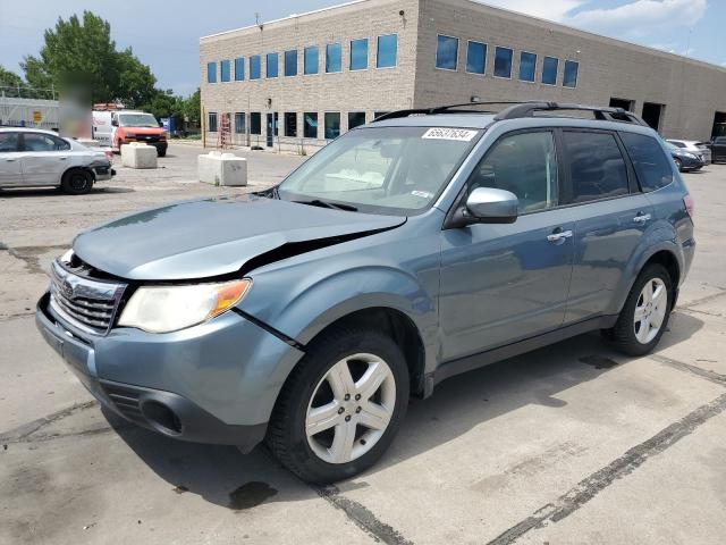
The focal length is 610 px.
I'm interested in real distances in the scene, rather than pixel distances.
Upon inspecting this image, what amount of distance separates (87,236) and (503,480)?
8.19ft

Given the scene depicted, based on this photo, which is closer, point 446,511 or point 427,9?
point 446,511

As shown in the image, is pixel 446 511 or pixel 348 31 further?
pixel 348 31

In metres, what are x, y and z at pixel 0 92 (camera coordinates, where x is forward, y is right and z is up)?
(49.25, -29.25, 14.51)

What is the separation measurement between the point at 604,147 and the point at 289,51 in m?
38.5

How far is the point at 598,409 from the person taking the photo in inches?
153

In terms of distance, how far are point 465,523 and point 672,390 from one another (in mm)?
2320

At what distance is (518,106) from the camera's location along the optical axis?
3.90m

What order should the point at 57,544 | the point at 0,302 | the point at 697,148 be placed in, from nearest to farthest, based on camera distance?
the point at 57,544, the point at 0,302, the point at 697,148

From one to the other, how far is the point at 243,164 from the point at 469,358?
14083 mm

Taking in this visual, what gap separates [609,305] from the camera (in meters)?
4.38

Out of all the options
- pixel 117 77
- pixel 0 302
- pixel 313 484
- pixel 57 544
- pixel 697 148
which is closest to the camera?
pixel 57 544

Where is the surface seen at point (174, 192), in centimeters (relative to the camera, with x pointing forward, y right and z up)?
(1490, -461, 195)

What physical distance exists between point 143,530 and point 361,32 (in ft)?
116

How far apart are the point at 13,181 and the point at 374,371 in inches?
505

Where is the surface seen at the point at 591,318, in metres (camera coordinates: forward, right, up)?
(4.29, 1.61, -0.32)

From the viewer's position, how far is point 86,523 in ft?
8.57

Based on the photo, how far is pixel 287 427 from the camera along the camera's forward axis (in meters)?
2.69

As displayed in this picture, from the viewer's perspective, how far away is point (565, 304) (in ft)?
13.0

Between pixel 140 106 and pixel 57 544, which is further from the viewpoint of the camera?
pixel 140 106

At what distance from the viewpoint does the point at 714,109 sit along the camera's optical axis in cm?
5281

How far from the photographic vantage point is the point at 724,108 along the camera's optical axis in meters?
54.3

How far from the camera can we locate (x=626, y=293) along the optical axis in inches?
176
